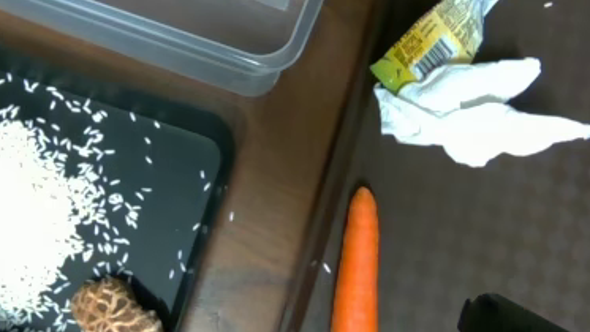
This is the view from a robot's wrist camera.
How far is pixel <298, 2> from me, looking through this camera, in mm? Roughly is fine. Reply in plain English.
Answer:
The range from the camera to pixel <298, 2> is 372 millimeters.
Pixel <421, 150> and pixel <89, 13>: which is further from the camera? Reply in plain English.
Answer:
Between pixel <421, 150> and pixel <89, 13>, the object deeper in the scene is pixel <421, 150>.
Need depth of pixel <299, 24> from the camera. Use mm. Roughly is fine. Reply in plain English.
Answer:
Pixel <299, 24> lies at roughly 270 millimeters from the camera.
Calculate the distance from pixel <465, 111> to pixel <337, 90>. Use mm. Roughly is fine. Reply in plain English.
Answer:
The actual distance between pixel <465, 111> and pixel <337, 90> is close to 85 millimeters.
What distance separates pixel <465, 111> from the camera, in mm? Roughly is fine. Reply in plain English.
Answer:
The picture puts pixel <465, 111> at a depth of 340 millimeters.
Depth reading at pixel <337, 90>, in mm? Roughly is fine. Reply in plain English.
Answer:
From where the picture was taken, pixel <337, 90> is about 370 millimeters away.
